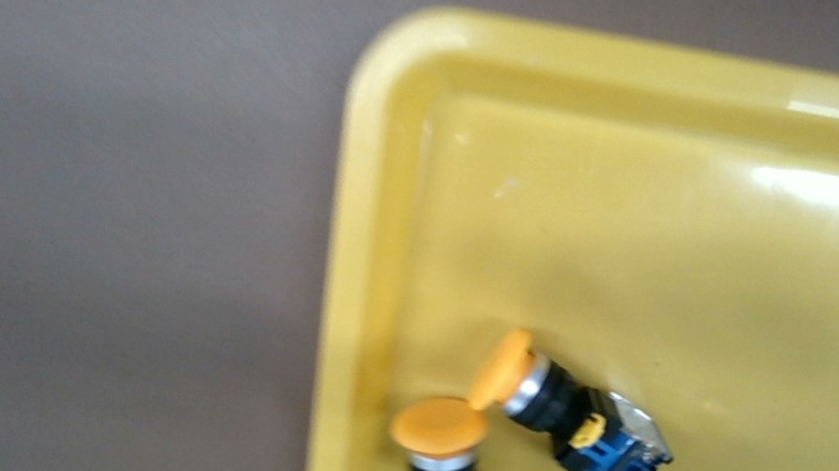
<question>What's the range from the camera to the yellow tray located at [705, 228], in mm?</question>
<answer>227mm</answer>
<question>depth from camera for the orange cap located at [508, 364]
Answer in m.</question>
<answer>0.221m</answer>
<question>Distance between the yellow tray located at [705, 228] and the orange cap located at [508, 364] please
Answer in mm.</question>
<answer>96mm</answer>
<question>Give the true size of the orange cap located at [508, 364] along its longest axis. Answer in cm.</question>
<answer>3.6cm</answer>
